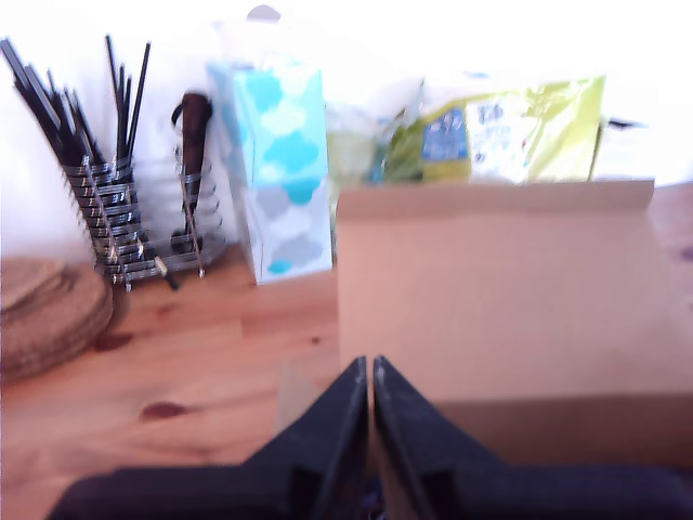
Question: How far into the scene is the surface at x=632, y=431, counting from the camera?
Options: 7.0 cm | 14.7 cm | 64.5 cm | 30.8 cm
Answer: 30.8 cm

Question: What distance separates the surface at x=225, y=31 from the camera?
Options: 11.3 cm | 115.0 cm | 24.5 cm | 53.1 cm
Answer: 53.1 cm

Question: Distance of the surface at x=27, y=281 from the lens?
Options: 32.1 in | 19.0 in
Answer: 19.0 in

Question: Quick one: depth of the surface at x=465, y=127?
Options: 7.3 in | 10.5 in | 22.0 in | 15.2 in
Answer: 22.0 in

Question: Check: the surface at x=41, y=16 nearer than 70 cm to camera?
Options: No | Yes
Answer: Yes

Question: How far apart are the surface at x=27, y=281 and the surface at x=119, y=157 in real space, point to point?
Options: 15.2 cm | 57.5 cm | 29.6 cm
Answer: 15.2 cm

